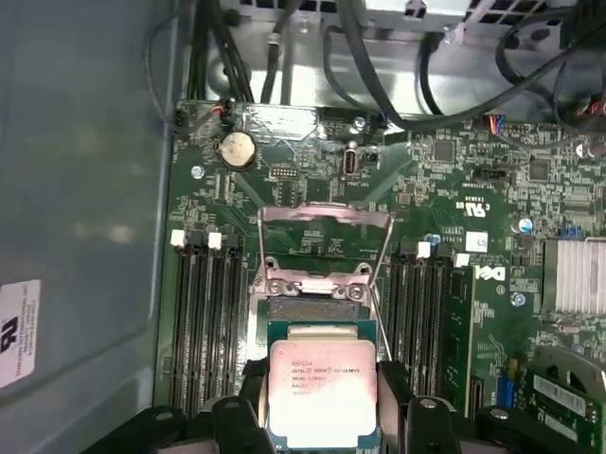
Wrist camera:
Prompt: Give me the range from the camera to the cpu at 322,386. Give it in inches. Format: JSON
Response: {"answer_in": 5.8}

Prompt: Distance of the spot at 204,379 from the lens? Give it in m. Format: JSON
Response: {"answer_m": 0.219}

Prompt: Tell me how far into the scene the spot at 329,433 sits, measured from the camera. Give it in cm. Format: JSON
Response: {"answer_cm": 14.6}

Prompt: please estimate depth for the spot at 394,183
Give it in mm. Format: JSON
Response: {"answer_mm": 226}

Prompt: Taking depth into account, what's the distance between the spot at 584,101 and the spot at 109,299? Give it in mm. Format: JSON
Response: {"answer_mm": 302}

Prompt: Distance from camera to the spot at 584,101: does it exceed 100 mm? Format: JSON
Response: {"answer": true}

